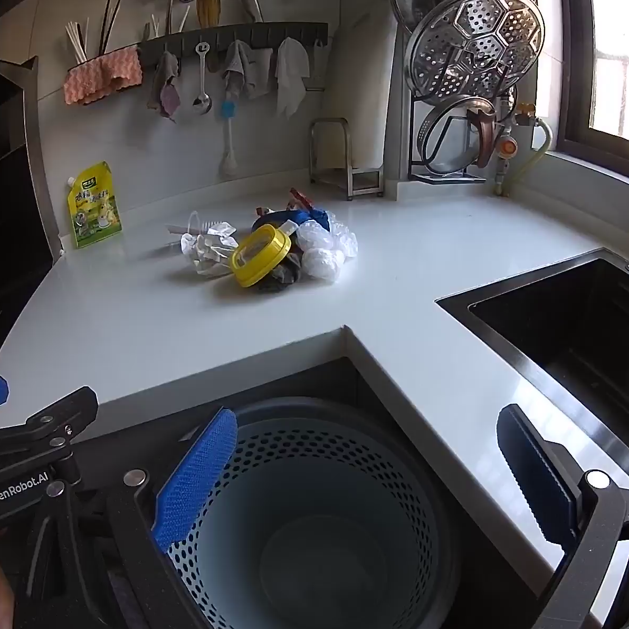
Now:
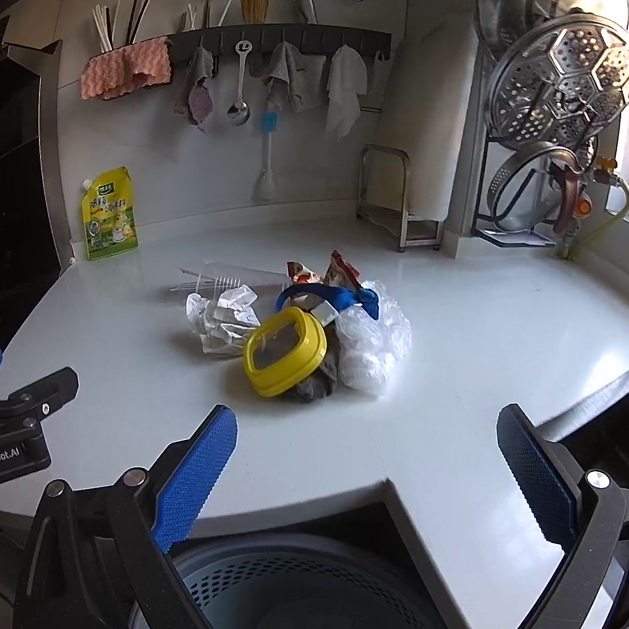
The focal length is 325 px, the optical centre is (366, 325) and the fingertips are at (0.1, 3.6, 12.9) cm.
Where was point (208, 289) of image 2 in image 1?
[197, 229]
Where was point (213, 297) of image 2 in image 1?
[201, 234]
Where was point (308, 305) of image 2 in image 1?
[276, 225]
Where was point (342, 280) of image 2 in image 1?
[299, 207]
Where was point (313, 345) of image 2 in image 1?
[280, 242]
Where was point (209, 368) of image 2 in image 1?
[202, 286]
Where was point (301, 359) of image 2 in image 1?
[273, 251]
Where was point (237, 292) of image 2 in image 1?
[221, 227]
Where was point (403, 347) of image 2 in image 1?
[349, 248]
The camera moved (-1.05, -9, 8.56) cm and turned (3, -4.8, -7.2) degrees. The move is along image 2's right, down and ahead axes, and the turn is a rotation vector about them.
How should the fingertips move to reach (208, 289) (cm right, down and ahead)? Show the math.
Match in image 1: (197, 229)
Lens distortion: too large to triangulate
Depth ≈ 29.5 cm
Right of the camera ≈ -15.8 cm
Down from the camera ≈ -3.6 cm
From the fingertips = (right, down, depth) − fingertips = (-15.8, -3.6, 29.5) − (0.1, 3.6, 12.9) = (-15.9, -7.2, 16.6) cm
Would closing now pinch that exact spot? no
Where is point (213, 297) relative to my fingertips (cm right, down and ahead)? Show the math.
Match in image 1: (201, 234)
Lens distortion: too large to triangulate
Depth ≈ 29.5 cm
Right of the camera ≈ -15.2 cm
Down from the camera ≈ -2.8 cm
From the fingertips = (right, down, depth) − fingertips = (-15.2, -2.8, 29.5) − (0.1, 3.6, 12.9) = (-15.3, -6.4, 16.6) cm
Would closing now pinch that exact spot? no
